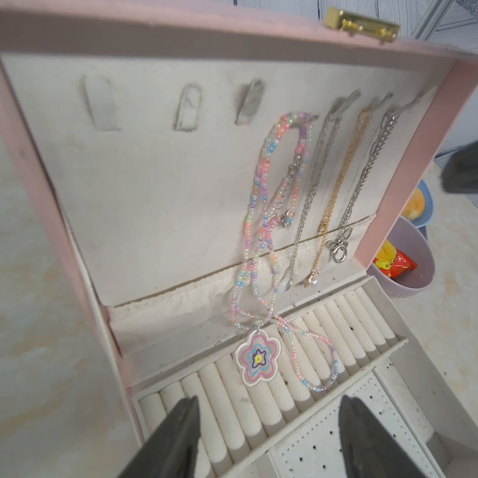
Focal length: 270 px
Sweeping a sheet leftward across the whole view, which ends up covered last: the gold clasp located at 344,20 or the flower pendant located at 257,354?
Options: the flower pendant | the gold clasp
the flower pendant
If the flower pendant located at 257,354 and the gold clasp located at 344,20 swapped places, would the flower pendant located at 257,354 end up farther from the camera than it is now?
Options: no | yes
no
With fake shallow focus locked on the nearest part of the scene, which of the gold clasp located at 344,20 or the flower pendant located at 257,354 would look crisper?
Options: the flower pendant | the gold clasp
the gold clasp
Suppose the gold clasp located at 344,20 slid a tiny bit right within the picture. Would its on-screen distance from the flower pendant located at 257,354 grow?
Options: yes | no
yes
